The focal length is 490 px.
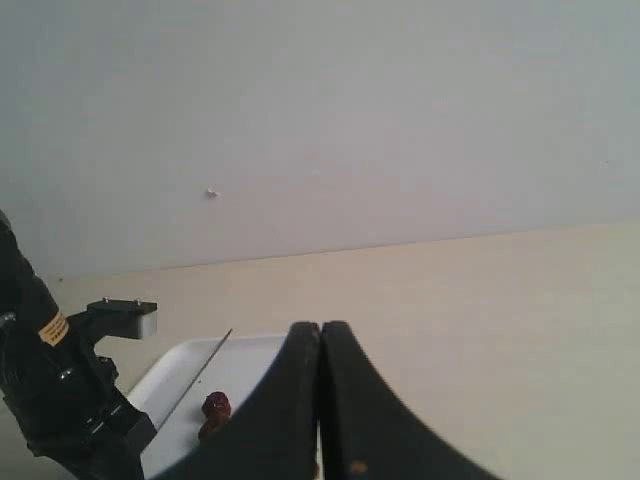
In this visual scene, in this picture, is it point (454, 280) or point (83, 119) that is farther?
point (83, 119)

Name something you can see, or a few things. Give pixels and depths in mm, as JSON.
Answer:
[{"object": "tray", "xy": [251, 350], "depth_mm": 534}]

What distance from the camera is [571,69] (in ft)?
1.907

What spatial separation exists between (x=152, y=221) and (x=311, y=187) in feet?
0.979

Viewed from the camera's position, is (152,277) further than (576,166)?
Yes

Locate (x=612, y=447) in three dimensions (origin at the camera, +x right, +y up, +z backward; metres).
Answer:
(0.198, -0.153, -0.335)

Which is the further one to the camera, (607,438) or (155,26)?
(155,26)

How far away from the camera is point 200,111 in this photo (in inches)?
28.88

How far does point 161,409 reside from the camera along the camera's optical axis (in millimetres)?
478

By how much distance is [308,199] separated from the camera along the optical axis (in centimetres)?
74.6

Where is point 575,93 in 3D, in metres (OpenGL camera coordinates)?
(0.305, 0.151, -0.591)

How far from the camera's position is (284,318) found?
59.5cm

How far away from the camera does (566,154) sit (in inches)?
24.47

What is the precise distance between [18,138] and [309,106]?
1.725ft

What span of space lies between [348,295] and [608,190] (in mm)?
352

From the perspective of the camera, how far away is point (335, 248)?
0.768 metres

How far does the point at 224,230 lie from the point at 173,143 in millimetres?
159

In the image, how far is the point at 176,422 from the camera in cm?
45.6
